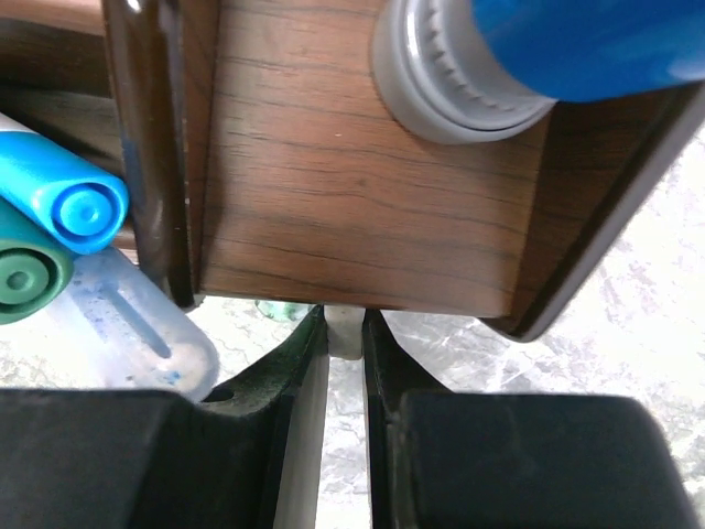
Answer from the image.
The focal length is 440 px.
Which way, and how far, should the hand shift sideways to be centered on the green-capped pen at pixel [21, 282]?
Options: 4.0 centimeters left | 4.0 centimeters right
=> 4.0 centimeters left
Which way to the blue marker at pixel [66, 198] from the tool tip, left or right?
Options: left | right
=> left
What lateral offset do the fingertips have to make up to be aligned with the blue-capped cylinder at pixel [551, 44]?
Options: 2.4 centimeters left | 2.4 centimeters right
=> 2.4 centimeters right
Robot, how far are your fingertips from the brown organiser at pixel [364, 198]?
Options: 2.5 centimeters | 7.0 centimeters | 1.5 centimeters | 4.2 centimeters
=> 7.0 centimeters
